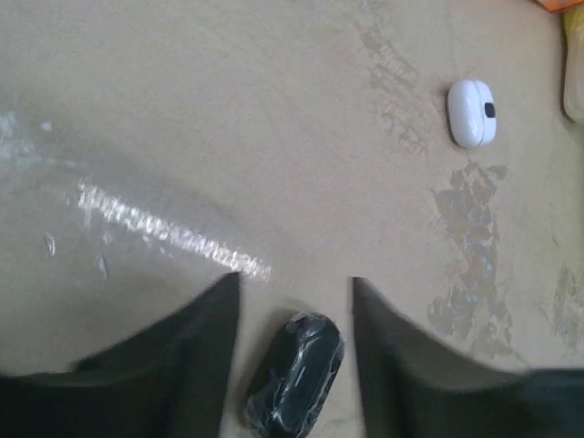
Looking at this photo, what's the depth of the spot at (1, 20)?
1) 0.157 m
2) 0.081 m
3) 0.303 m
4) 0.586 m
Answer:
1) 0.157 m
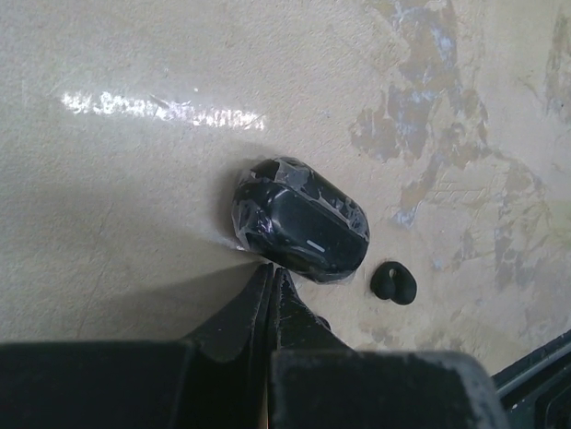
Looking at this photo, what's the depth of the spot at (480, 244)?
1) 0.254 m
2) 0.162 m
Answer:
1) 0.254 m
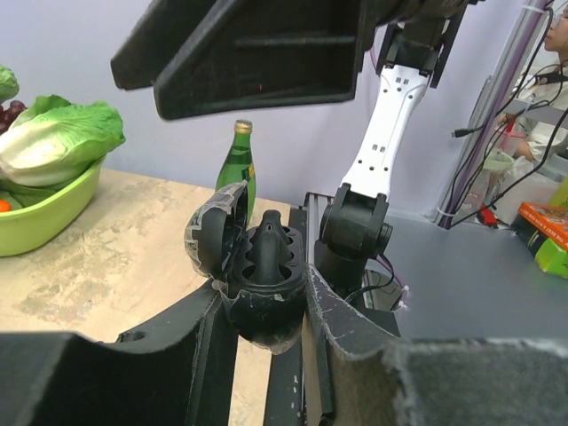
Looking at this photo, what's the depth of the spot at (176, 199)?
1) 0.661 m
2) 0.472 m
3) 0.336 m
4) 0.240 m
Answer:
1) 0.661 m
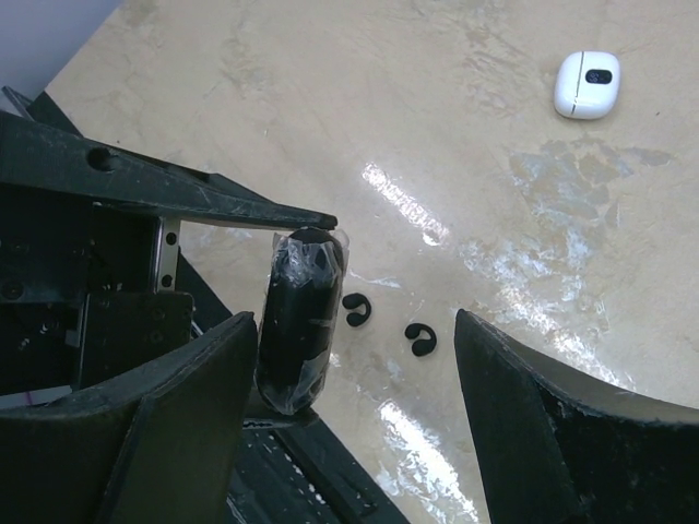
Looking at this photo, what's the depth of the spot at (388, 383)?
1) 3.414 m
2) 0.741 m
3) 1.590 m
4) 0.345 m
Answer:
4) 0.345 m
